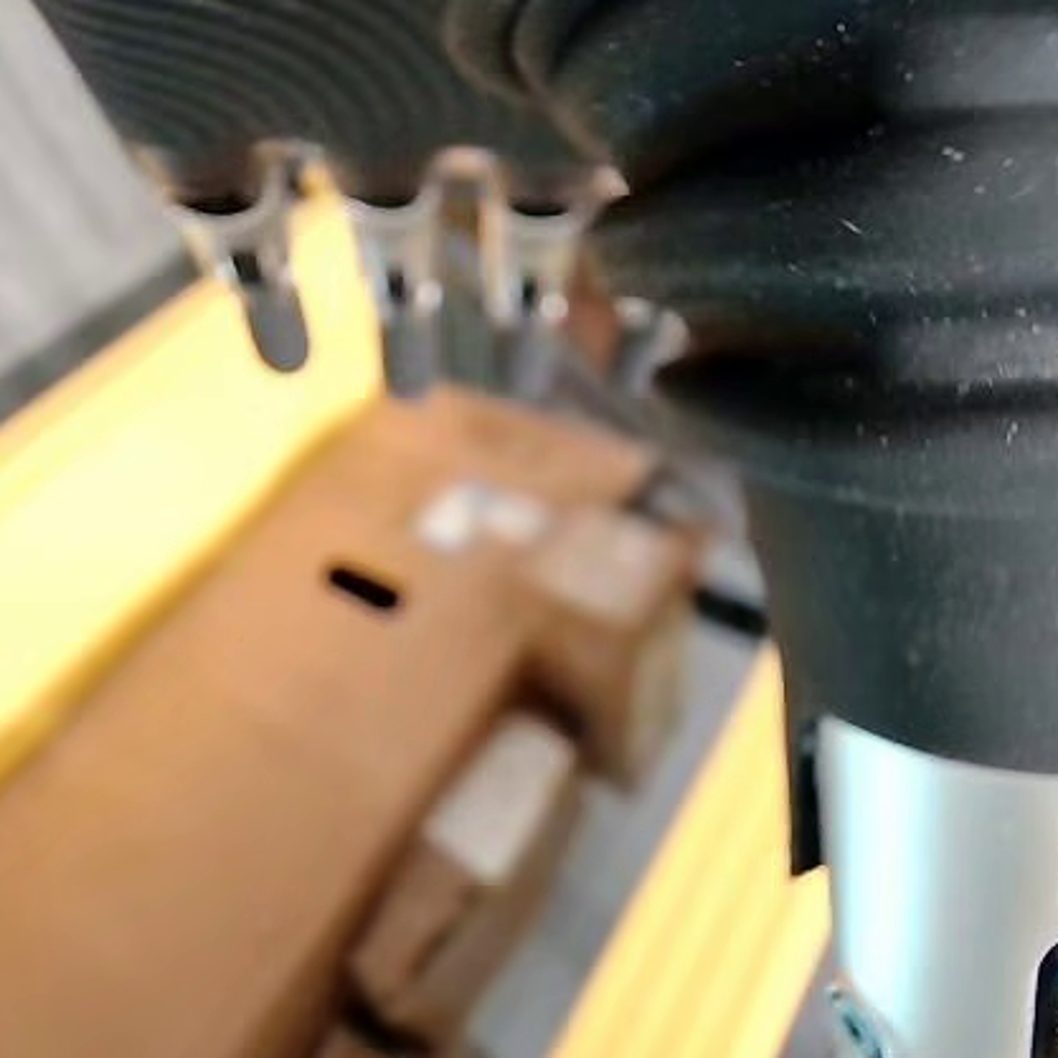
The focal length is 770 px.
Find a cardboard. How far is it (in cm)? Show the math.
Pixel: (470, 886)
Endpoints: (390, 1029), (554, 731)
Apparent span = √((554 − 390)² + (1029 − 731)²) = 340 px
Physical span ≈ 20.0 cm
Distance from the camera = focal length × physical span ÷ apparent span = 770 × 20.0 ÷ 340 = 45.3 cm
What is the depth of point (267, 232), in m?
0.12
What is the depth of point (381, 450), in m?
0.68
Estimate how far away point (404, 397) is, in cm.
14.6
